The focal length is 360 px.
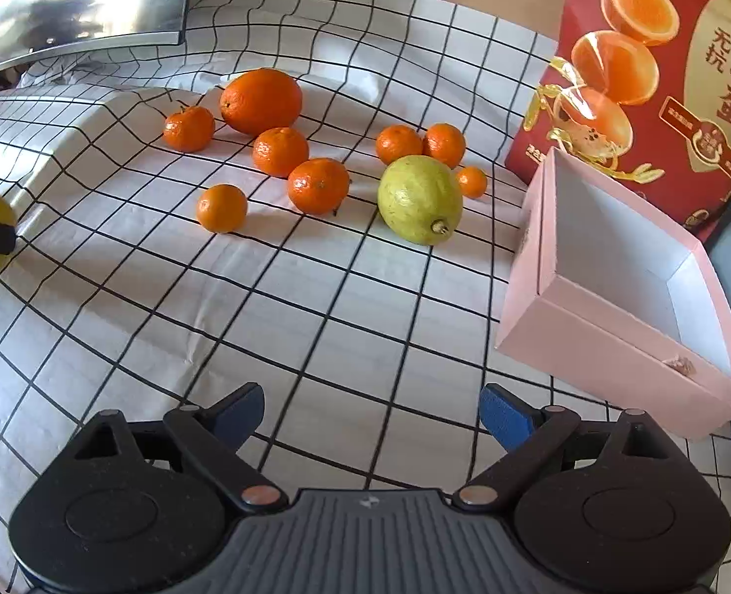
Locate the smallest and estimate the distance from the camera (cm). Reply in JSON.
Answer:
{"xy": [471, 181], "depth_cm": 30.3}

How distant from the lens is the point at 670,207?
0.264 metres

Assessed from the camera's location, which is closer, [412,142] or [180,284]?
[180,284]

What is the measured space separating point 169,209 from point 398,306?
18.2cm

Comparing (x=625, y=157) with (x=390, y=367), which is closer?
(x=390, y=367)

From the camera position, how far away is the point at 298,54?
0.343 metres

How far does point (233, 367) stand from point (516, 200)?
0.981ft

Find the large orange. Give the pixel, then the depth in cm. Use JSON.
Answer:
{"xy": [261, 100], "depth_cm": 28.5}

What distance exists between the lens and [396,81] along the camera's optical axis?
336mm

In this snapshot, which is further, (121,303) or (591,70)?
(591,70)

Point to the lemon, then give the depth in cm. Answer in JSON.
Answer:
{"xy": [420, 198], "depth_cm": 22.0}

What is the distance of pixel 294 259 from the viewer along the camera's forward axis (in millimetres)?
231

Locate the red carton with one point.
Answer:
(663, 81)

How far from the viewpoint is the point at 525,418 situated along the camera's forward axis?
95mm

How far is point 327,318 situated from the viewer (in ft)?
0.676

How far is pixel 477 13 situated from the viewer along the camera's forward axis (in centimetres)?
30.3

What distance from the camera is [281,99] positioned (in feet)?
0.966

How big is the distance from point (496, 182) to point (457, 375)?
239 mm

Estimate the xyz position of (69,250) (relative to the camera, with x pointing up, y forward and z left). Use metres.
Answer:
(0.034, 0.201, 0.212)

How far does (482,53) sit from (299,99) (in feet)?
0.701

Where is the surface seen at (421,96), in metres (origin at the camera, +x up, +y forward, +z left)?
(0.210, 0.344, -0.059)

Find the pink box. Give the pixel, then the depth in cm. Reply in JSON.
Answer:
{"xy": [587, 342], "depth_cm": 17.6}
